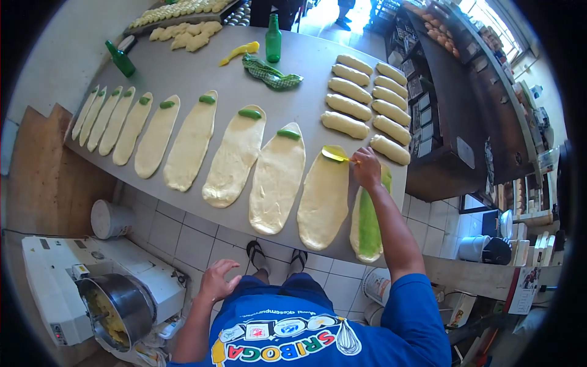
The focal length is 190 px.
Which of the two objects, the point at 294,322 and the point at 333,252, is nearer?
the point at 294,322

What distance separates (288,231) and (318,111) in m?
0.410

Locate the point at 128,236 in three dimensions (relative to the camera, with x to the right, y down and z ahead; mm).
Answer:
(-1554, 484, 1329)

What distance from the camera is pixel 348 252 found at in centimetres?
53.1

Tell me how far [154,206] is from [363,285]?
1.960 m

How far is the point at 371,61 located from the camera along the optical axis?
667mm

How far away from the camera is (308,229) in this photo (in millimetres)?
520

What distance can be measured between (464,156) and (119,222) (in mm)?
2795

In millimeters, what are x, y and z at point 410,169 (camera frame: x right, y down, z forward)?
(945, -142, 1184)

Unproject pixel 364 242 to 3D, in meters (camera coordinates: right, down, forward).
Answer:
(0.243, 0.168, 0.521)

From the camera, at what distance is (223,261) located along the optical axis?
17.94 inches

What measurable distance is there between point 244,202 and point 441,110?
1.270 meters

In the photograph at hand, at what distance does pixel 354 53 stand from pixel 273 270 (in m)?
1.448

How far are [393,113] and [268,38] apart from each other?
661 mm

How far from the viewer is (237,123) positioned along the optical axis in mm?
569

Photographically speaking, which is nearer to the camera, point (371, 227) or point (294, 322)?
point (294, 322)

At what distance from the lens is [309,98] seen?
24.34 inches

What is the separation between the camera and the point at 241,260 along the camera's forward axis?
52.19 inches

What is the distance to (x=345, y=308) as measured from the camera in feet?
4.344

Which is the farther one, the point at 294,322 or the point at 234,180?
the point at 234,180

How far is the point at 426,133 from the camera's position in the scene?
1.043m
